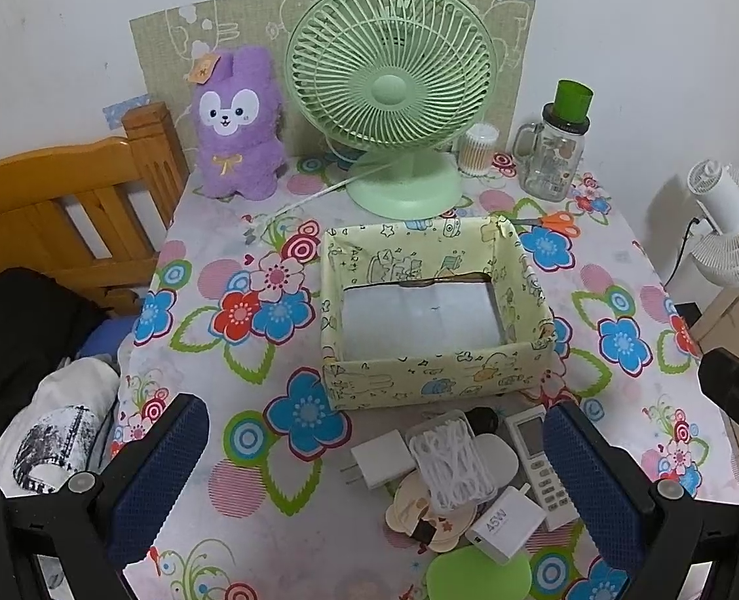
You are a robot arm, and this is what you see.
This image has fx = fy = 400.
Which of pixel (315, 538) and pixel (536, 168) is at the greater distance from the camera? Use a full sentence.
Looking at pixel (315, 538) and pixel (536, 168), the one further back is pixel (536, 168).
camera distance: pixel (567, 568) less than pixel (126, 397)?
yes
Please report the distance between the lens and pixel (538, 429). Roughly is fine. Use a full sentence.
Pixel (538, 429) is at a depth of 348 mm.
